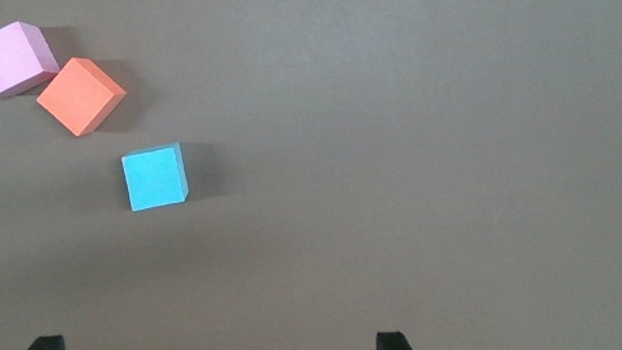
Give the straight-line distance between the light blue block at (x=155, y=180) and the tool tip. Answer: I estimate 16.6in.
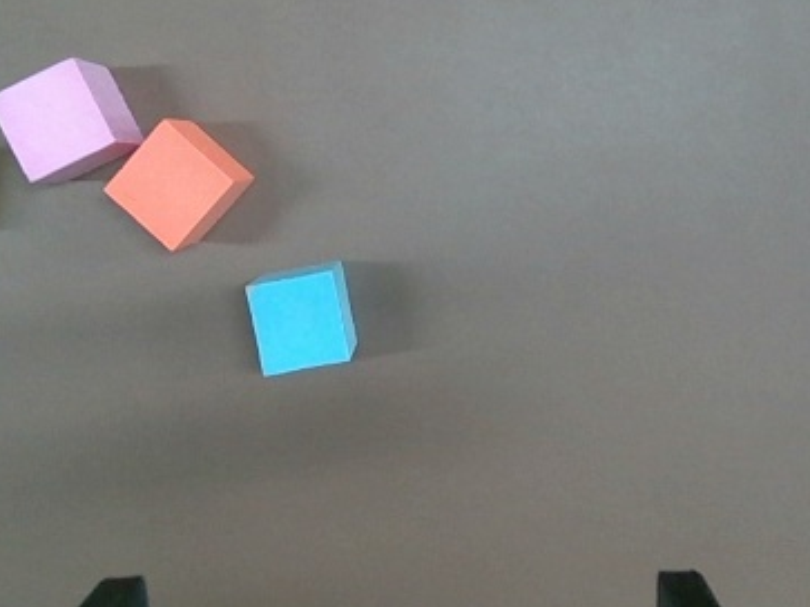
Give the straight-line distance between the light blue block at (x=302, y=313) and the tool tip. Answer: I estimate 16.1in.
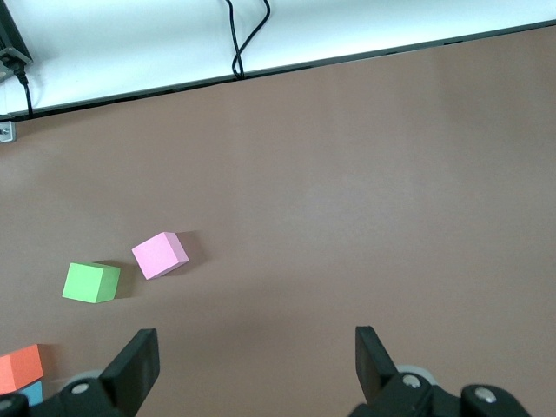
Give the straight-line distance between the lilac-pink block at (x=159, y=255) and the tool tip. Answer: I estimate 17.5in.
